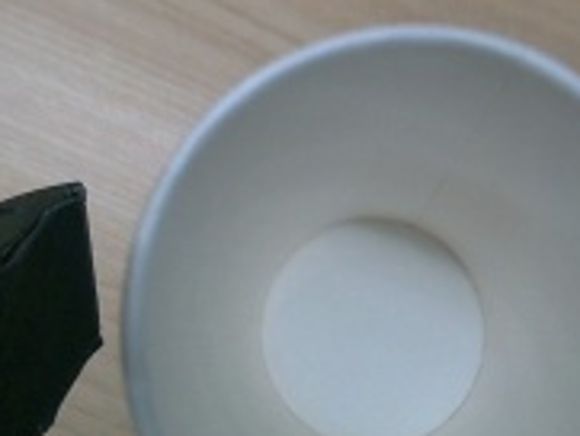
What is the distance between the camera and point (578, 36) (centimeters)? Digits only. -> 20.6
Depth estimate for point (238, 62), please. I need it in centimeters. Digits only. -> 20.7
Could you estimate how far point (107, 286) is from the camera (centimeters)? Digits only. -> 19.5
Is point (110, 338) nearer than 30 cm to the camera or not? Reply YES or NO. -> YES
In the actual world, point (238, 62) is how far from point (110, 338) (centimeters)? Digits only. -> 8.5
